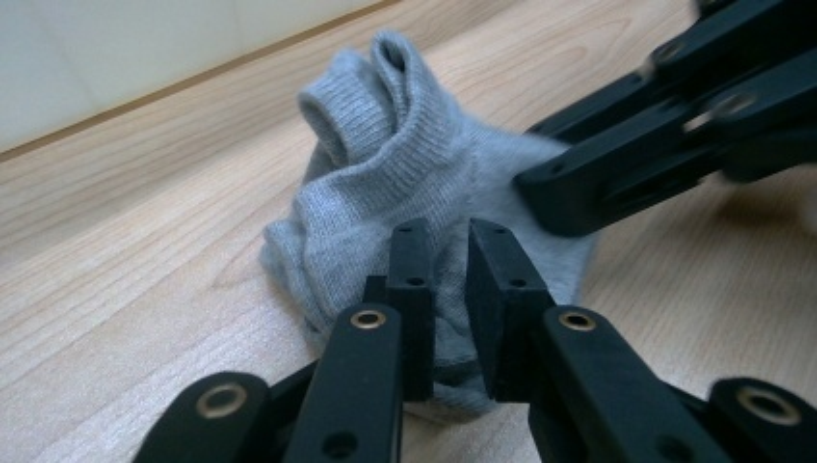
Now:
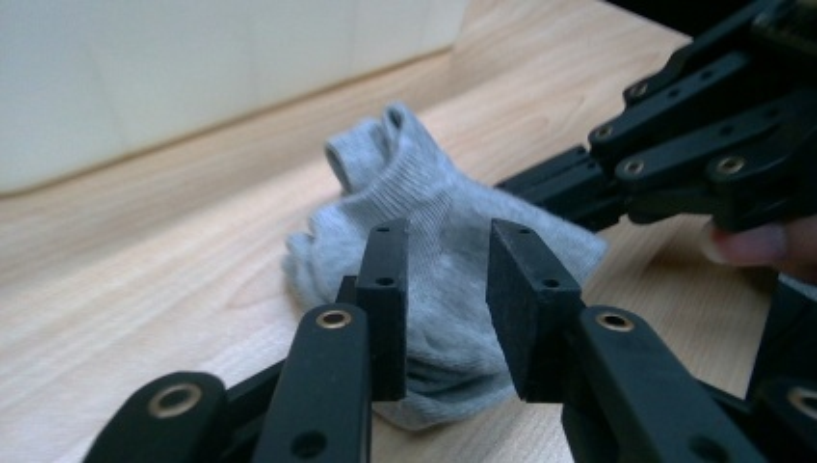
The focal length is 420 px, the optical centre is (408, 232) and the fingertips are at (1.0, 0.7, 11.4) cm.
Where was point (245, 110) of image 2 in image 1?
[232, 56]
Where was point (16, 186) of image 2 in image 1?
out of view
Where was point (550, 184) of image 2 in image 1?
[609, 133]
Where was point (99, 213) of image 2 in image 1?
[70, 182]
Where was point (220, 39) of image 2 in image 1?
out of view
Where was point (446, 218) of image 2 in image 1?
[469, 182]
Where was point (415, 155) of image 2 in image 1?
[429, 105]
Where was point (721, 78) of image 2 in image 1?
out of view
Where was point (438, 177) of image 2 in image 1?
[454, 130]
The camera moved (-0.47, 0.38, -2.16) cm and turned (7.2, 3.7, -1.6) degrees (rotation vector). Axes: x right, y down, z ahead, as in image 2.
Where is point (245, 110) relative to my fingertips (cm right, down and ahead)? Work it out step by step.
Same point in image 1: (232, 56)
Lens distortion: small
Corrected for the turn = (232, 56) rotated by (-7.2, -3.7, 1.6) degrees = (212, 106)
Parallax in x = 212 − 245 = -33 px
Pixels from centre = 212 − 408 = -196 px
Depth = (focal length × move right − pixels from centre × move ahead) / parallax = (420 × (-0.47) − (-196) × (-2.16)) / (-33) = (-197.4 − 423.36) / (-33) = -620.76 / (-33) = 18.8 cm
Right of the camera = (x − centre x) × depth / focal length = (245 − 408) × 18.8 / 420 = -7.3 cm
Down from the camera = (y − centre y) × depth / focal length = (110 − 232) × 18.8 / 420 = -5.5 cm
From the fingertips = (right, down, depth) − fingertips = (-7.3, -5.5, 18.8) − (1.0, 0.7, 11.4) = (-8.3, -6.2, 7.4) cm
Would the fingertips close on that exact spot? no
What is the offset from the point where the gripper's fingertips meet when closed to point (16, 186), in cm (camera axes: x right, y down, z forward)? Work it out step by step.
Same point in image 1: out of view, so can't triangulate
Depth by eye ≈ 14.1 cm
Right of the camera ≈ -13.3 cm
Down from the camera ≈ -1.6 cm
From the fingertips = (right, down, depth) − fingertips = (-13.3, -1.6, 14.1) − (1.0, 0.7, 11.4) = (-14.3, -2.3, 2.7) cm
Would the fingertips close on that exact spot? no
